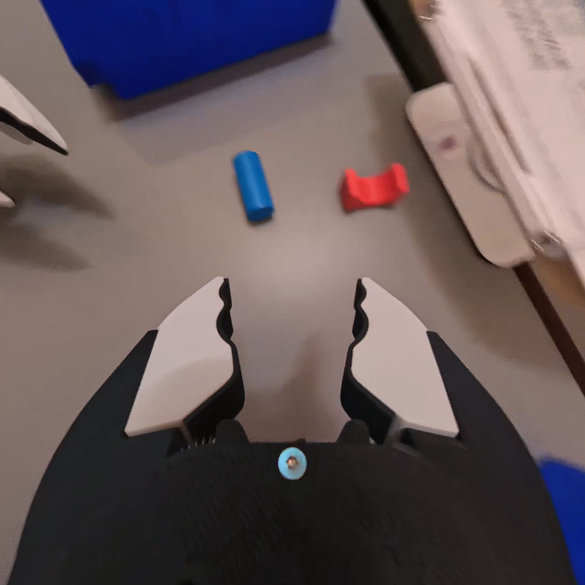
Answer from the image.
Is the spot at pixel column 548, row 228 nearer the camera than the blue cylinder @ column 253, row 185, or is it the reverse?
The spot at pixel column 548, row 228
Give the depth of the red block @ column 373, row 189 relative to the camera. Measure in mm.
268 millimeters
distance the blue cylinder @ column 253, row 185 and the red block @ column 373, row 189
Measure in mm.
130 millimeters
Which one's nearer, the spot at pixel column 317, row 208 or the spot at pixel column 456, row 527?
The spot at pixel column 456, row 527
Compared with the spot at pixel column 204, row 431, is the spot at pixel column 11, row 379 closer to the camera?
No
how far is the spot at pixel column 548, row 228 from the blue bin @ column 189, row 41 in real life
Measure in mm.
355 millimeters
